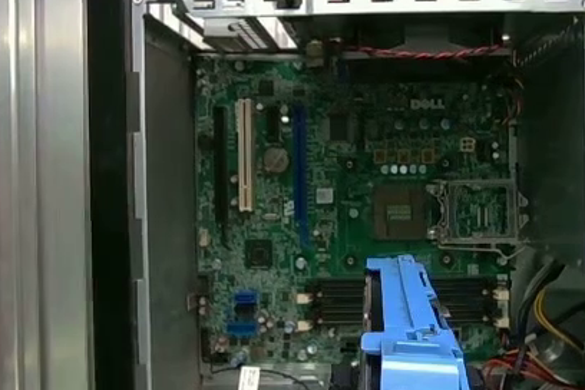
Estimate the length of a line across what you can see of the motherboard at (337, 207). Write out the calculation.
Real size ≈ 24.7 cm
Edges: (198, 210), (521, 205)
Apparent size = √((521 - 198)² + (210 - 205)²) = 323 px
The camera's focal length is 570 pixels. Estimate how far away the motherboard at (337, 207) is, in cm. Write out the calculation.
Distance from the camera = focal length × real size / apparent size = 570 × 24.7 / 323 = 43.6 cm
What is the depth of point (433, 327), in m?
0.160
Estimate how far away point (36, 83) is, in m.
0.462
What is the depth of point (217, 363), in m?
0.445
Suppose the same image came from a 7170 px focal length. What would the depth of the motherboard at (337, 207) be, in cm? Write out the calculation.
Distance from the camera = focal length × real size / apparent size = 7170 × 24.7 / 323 = 548.3 cm
